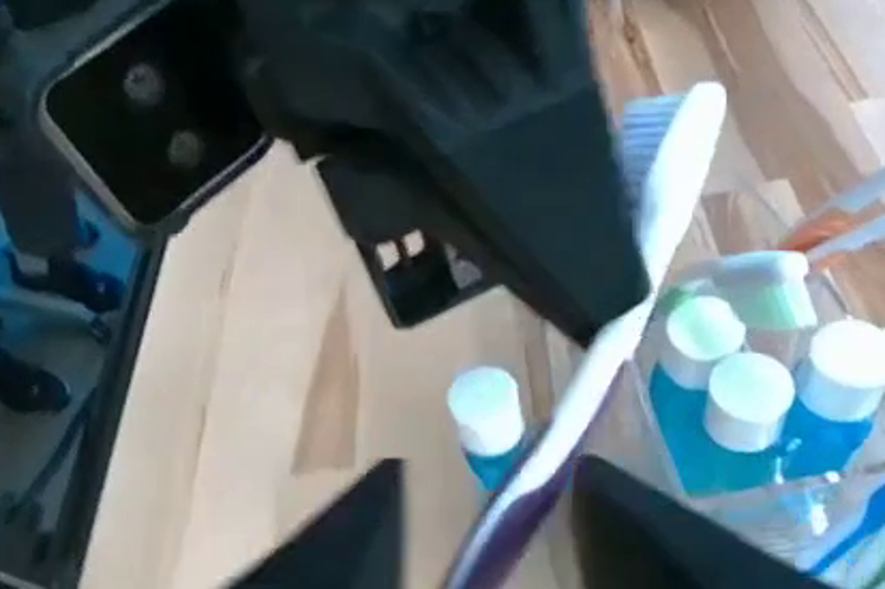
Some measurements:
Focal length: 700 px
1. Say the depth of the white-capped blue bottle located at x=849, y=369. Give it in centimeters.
18.8
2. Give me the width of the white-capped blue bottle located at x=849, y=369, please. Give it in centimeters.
2.3
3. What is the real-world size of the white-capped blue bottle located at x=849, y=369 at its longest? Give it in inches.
1.9
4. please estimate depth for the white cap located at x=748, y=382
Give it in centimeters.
19.3
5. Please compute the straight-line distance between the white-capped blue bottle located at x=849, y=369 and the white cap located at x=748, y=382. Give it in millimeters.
26
